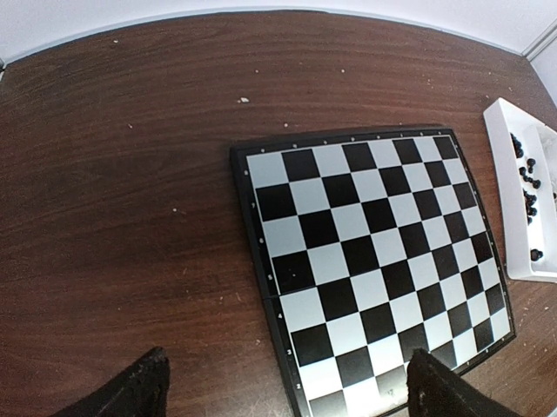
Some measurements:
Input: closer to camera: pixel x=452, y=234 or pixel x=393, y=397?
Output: pixel x=393, y=397
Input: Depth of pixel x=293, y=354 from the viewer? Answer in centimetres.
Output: 22.4 centimetres
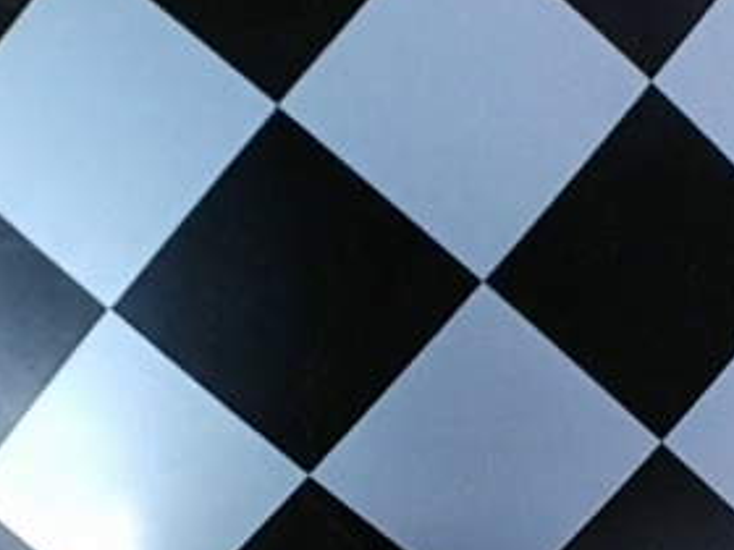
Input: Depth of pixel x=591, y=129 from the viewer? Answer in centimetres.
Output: 10.2 centimetres
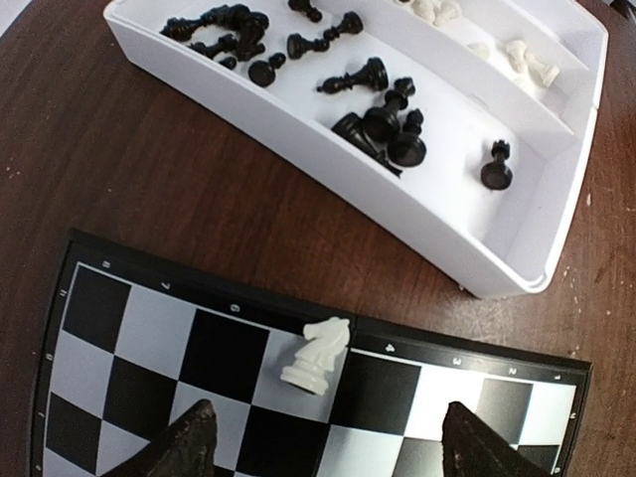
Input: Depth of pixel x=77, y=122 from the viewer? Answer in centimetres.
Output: 15.6 centimetres
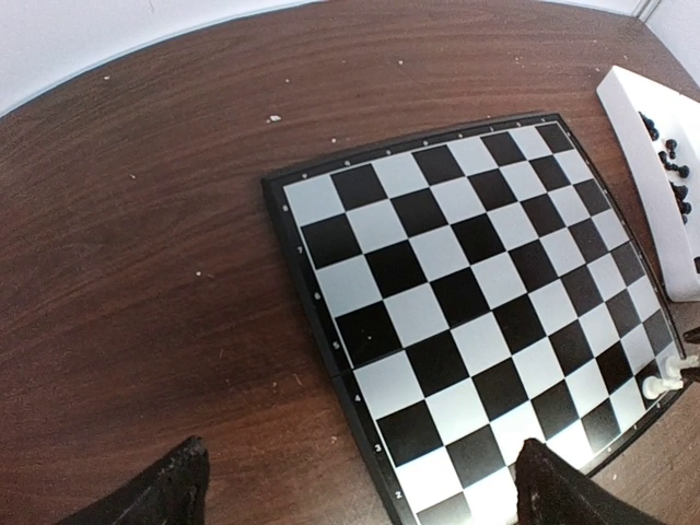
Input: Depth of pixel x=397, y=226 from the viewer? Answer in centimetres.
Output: 23.9 centimetres
